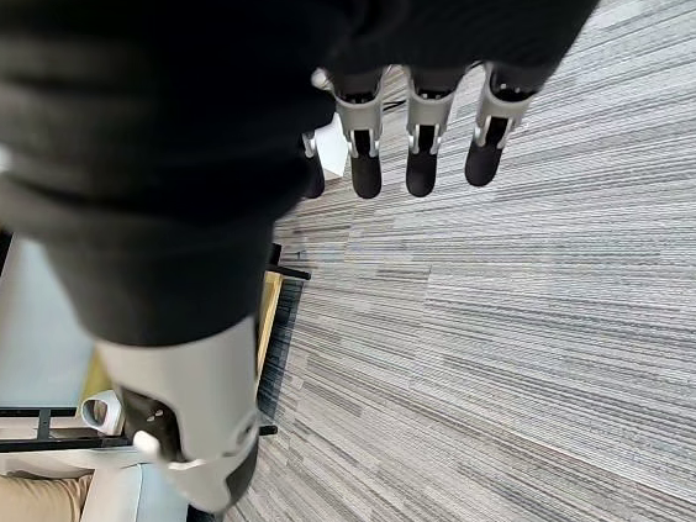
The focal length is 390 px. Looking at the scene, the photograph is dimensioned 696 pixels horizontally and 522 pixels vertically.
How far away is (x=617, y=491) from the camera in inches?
19.61

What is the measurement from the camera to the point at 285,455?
1067mm

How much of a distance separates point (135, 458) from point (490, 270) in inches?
45.49

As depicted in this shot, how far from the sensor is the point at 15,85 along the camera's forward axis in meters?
0.04

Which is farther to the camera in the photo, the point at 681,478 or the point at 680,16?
the point at 680,16

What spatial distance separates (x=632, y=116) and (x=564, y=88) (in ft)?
0.47

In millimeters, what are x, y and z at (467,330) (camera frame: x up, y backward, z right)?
(-134, -736, 229)

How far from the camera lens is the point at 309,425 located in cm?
102.3

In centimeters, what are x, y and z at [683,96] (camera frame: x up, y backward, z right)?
(23.6, -55.7, 48.2)

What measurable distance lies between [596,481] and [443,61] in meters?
0.65

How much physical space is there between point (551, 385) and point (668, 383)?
0.15m

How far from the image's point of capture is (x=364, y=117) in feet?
0.45

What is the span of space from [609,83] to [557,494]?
0.65 metres

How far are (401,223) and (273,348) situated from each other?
62.1 centimetres

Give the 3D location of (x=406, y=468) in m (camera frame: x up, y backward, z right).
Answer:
(-0.417, -0.763, 0.118)

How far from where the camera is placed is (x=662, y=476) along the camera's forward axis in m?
0.47

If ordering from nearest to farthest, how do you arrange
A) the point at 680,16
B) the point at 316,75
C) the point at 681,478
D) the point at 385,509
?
1. the point at 316,75
2. the point at 681,478
3. the point at 680,16
4. the point at 385,509

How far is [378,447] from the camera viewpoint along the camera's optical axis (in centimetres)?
83.1

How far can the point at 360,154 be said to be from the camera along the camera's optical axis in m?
0.16

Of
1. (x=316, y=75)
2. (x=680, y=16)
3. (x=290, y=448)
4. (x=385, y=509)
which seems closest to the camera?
(x=316, y=75)

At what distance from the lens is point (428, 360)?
0.79 meters

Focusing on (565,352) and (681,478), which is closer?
(681,478)

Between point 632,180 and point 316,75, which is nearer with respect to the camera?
point 316,75
